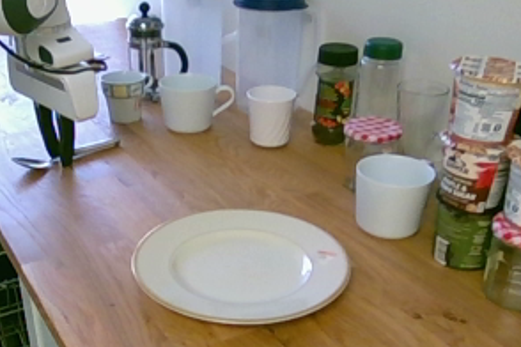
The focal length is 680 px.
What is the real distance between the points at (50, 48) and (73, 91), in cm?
6.4
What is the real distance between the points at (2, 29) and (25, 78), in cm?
18.9
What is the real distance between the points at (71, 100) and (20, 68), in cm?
15.8
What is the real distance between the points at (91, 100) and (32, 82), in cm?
12.5
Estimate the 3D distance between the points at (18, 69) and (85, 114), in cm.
17.2
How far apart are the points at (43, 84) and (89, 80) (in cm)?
9.1
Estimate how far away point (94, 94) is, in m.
0.981
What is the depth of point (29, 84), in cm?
105.3
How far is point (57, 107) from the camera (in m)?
1.011
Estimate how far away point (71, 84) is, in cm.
95.4
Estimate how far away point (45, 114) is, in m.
1.076
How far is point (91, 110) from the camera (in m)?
0.986
